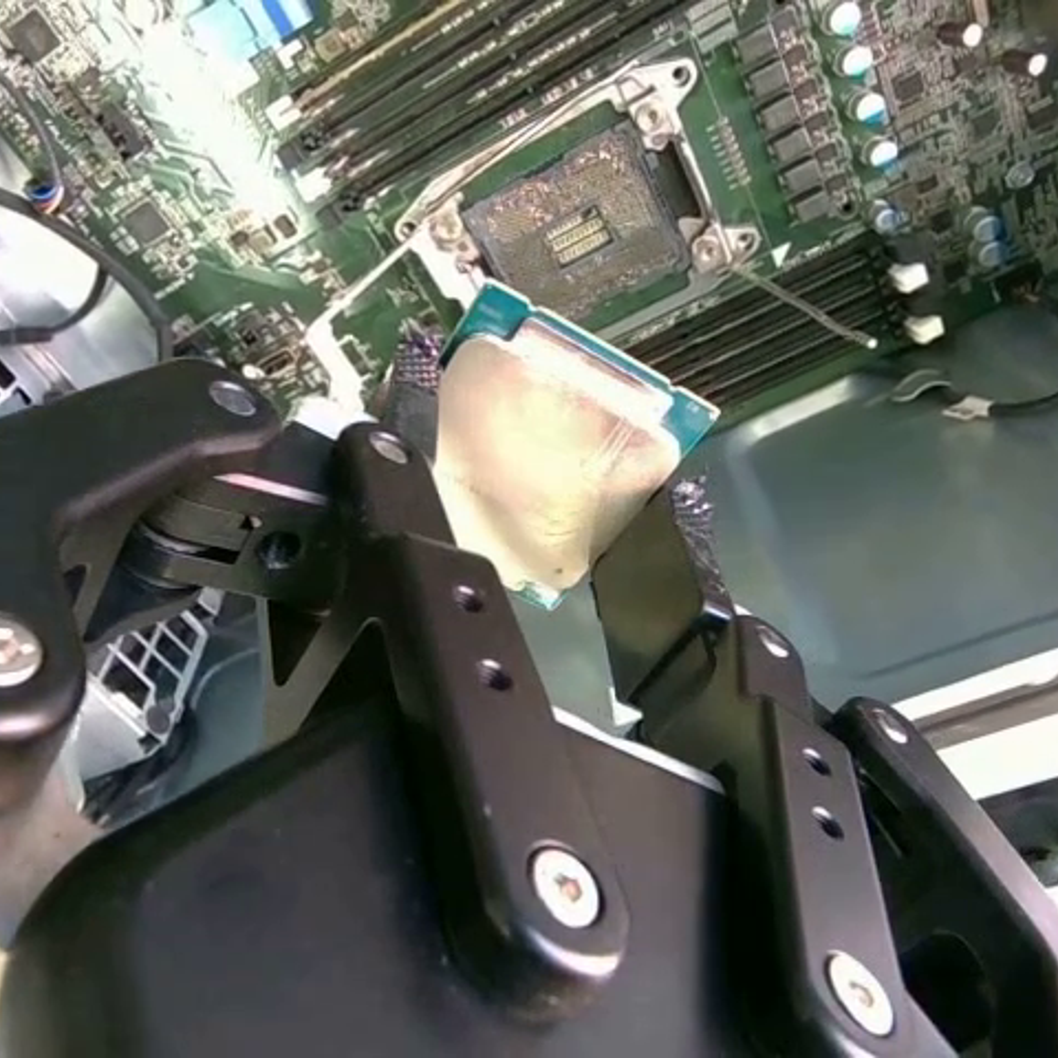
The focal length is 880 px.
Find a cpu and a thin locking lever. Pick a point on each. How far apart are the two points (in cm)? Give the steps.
Cpu: pixel (552, 463), depth: about 13.9 cm
Thin locking lever: pixel (816, 318), depth: about 29.6 cm
Difference in the image plane: about 12.1 cm
Depth difference = 29.6 - 13.9 = 15.7 cm
Straight-line distance = sqrt(difference in the image plane^2 + depth difference^2) = sqrt(12.1^2 + 15.7^2) = 19.8 cm
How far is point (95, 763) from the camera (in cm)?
31.9
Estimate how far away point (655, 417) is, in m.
0.14
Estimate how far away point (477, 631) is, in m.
0.08
